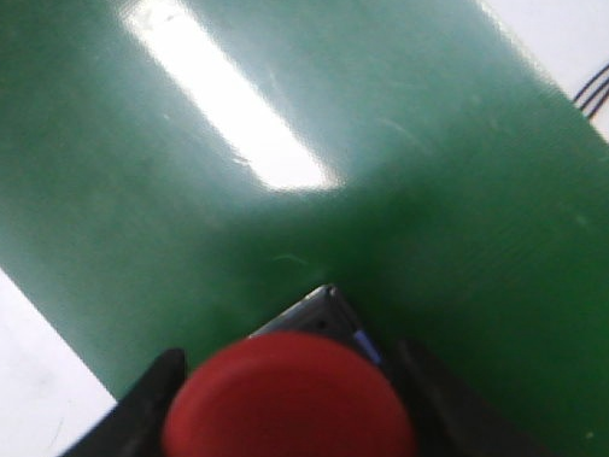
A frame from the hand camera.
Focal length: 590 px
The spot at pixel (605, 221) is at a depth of 16.1 cm.
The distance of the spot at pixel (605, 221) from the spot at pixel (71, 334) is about 15.0 cm.
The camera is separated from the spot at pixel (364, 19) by 16.1 cm.
